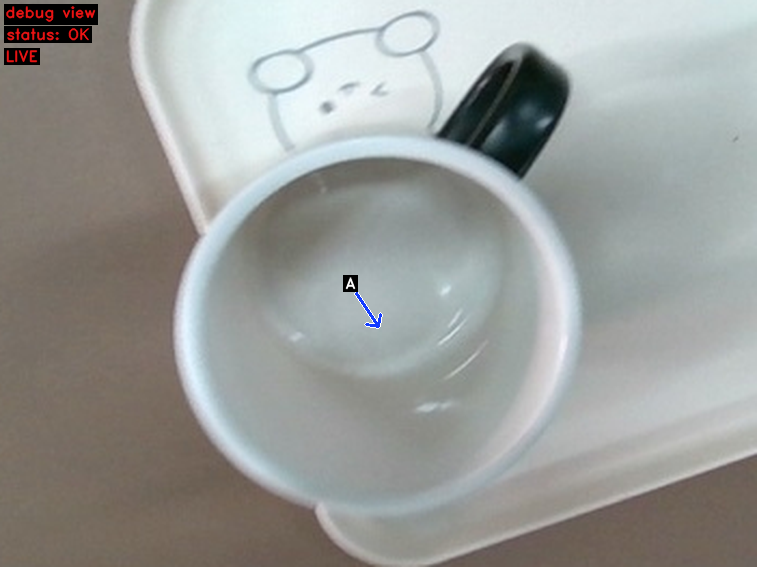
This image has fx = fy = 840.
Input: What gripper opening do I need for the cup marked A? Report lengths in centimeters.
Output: Looks like 9.7 centimetres.
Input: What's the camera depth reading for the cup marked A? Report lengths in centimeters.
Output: I'd say 28.8 centimetres.
